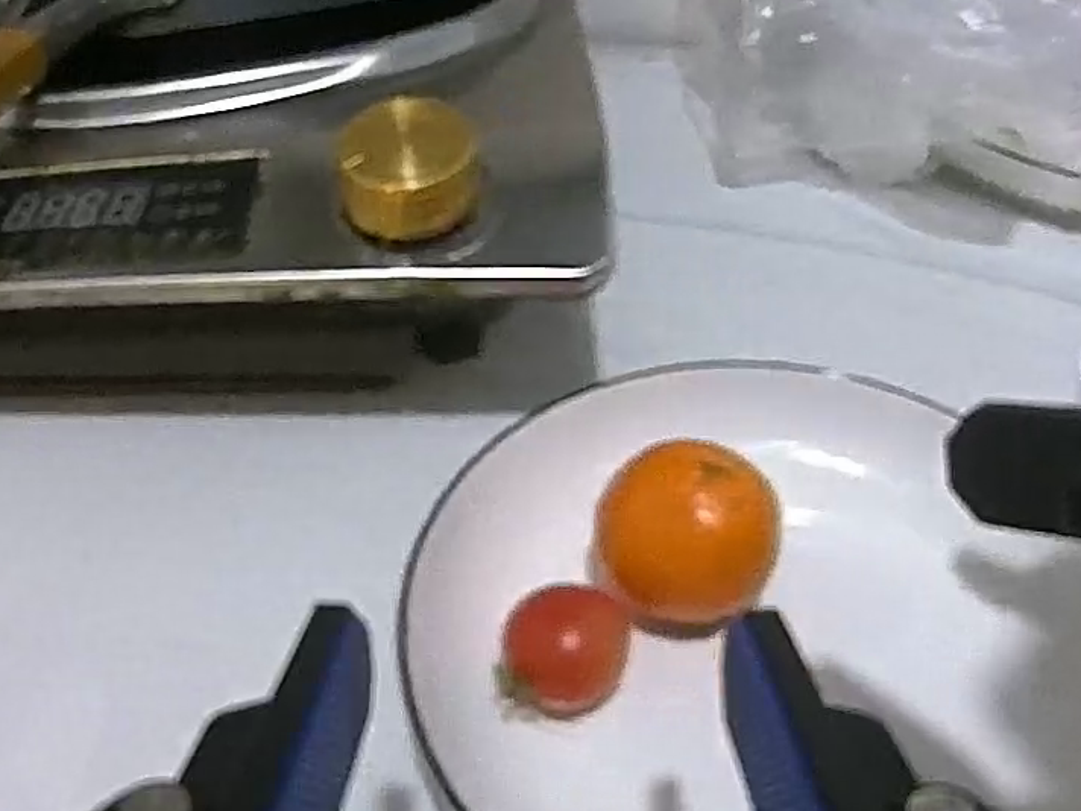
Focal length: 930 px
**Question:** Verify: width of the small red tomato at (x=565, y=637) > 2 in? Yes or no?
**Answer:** No.

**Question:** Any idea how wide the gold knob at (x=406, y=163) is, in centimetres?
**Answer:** 3.7 cm.

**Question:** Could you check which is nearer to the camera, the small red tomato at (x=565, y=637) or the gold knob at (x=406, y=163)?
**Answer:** The small red tomato.

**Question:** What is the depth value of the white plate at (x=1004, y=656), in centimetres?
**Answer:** 20.9 cm.

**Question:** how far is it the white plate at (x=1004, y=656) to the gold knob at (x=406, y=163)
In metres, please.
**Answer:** 0.201 m.

